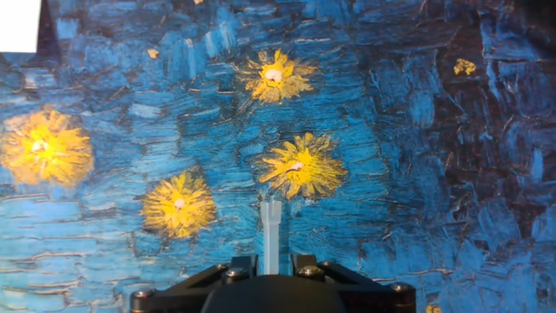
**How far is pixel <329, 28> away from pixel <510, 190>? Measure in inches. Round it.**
It comes to 7 inches.

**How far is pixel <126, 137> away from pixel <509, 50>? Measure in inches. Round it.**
It comes to 11 inches.

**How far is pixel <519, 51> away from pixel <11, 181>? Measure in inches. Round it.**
It comes to 15 inches.

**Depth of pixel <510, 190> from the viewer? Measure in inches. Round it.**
Depth: 11 inches.

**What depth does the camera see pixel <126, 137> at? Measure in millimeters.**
Looks like 287 millimeters.

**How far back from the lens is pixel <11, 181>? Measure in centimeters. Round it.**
Close to 29 centimeters.

